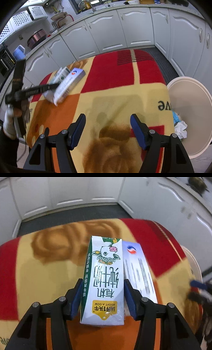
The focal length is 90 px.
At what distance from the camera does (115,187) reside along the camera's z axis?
91.7 cm

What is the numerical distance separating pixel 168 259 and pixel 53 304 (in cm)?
23.3

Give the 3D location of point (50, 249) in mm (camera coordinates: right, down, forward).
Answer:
(-102, -24, 148)

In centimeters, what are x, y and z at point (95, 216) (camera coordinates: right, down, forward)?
(-11.7, -54.1, 99.2)

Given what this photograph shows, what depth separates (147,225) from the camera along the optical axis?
23.6 cm

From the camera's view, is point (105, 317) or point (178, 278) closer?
point (105, 317)

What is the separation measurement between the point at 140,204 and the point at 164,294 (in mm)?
1004

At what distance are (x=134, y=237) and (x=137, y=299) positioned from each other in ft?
0.499

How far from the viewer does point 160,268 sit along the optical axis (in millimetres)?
171

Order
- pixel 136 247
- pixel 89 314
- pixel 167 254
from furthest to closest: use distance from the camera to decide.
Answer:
1. pixel 167 254
2. pixel 136 247
3. pixel 89 314

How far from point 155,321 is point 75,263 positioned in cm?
13.4

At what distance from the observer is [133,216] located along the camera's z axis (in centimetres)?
101.7

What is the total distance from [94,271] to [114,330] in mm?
90

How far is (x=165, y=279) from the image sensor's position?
16.2 cm

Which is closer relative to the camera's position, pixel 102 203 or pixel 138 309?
pixel 138 309

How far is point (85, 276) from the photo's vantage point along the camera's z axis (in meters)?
0.104

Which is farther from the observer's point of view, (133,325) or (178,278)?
(178,278)

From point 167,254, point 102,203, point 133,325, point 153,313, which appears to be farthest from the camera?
point 102,203

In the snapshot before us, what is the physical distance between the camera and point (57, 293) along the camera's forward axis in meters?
0.119

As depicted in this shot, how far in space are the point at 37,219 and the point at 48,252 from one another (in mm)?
1128

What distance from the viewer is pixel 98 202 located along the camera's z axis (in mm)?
1067

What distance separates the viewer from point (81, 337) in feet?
0.319

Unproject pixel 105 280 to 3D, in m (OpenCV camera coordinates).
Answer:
(-0.001, 0.019, 0.103)
